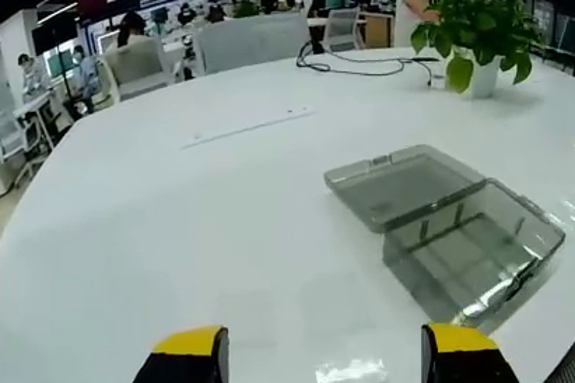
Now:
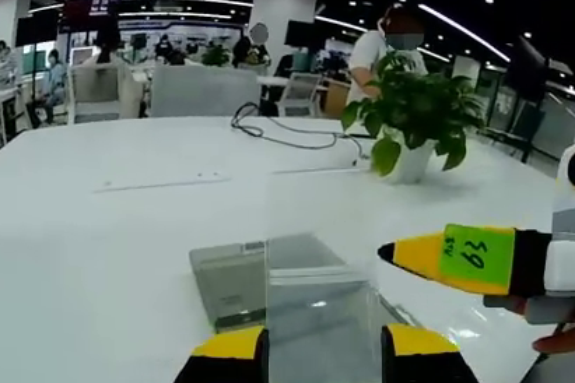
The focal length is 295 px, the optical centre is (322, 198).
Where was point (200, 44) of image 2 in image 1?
[223, 3]
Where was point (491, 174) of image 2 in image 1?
[551, 86]
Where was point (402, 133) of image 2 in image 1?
[471, 51]
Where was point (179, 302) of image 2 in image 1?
[323, 223]
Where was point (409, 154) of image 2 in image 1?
[480, 70]
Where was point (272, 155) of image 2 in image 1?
[349, 85]
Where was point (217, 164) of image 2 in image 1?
[301, 100]
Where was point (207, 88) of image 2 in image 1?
[253, 38]
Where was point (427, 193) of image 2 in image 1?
[502, 106]
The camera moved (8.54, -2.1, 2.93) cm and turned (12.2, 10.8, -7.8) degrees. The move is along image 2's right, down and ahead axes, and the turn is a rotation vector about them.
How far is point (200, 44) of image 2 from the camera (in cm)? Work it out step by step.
In image 1: (223, 3)
Lens distortion: too large to triangulate
Depth by eye ≈ 510.2 cm
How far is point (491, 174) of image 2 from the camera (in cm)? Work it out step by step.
In image 1: (551, 86)
Lens distortion: too large to triangulate
Depth by eye ≈ 105.3 cm
